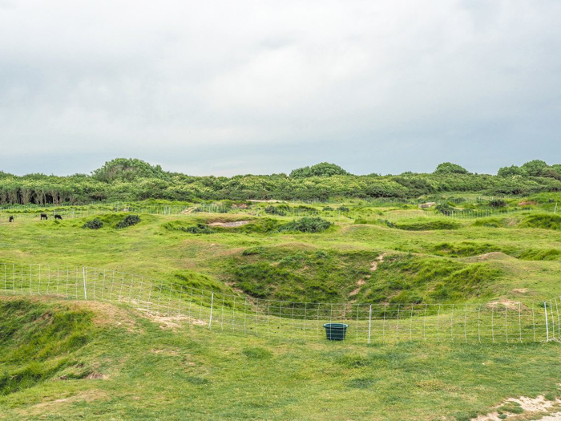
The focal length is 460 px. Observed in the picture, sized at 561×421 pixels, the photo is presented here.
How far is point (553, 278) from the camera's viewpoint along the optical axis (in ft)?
84.6

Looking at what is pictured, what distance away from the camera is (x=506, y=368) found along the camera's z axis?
15227mm

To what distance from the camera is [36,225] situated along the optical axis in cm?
4916

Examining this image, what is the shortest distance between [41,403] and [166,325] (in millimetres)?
6863

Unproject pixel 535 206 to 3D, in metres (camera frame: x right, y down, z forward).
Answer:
(40.57, -0.64, 72.81)

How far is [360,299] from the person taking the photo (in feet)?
105

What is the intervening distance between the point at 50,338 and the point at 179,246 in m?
23.6

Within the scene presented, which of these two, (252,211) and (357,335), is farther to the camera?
(252,211)

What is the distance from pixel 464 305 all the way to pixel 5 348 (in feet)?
72.4

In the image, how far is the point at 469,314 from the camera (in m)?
21.7

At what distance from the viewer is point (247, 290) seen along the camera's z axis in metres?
33.8

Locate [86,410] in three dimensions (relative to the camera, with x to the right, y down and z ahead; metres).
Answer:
(-5.27, 5.41, 12.42)

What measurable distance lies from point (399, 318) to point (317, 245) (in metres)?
15.0

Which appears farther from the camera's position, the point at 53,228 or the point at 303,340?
the point at 53,228

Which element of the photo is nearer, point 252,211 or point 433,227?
point 433,227

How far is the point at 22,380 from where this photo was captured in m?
16.0

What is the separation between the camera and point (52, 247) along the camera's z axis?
41688 mm

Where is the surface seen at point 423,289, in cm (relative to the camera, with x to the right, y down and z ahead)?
(941, 517, 3014)

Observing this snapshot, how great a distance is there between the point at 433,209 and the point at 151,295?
5994 centimetres

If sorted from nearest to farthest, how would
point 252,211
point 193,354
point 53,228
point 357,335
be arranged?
point 193,354 → point 357,335 → point 53,228 → point 252,211

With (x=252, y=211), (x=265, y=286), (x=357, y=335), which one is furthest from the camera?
(x=252, y=211)

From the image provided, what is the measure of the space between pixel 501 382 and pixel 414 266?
1948 centimetres

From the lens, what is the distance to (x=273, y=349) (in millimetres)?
18031
